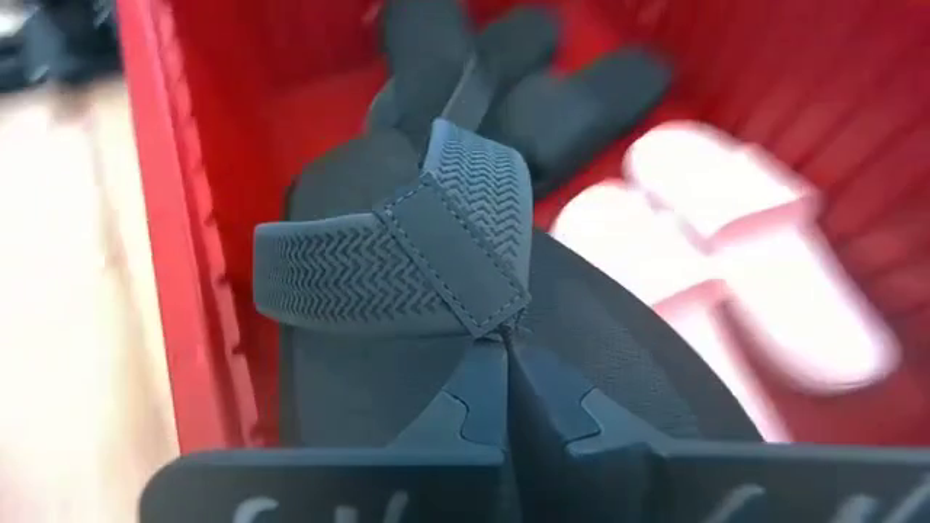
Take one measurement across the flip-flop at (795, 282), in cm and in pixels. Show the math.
True size: about 24.9 cm
Opposite edges: (675, 123), (871, 382)
Size in the image = sqrt((871 - 675)^2 + (382 - 123)^2) = 325 px
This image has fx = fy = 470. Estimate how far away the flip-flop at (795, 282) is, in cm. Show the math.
Depth = focal length * true size / size in the image = 470 * 24.9 / 325 = 36.0 cm
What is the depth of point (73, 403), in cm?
34.7
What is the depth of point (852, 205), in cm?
34.2
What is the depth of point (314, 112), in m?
0.47
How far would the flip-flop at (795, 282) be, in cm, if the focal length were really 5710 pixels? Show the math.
Depth = focal length * true size / size in the image = 5710 * 24.9 / 325 = 437.5 cm
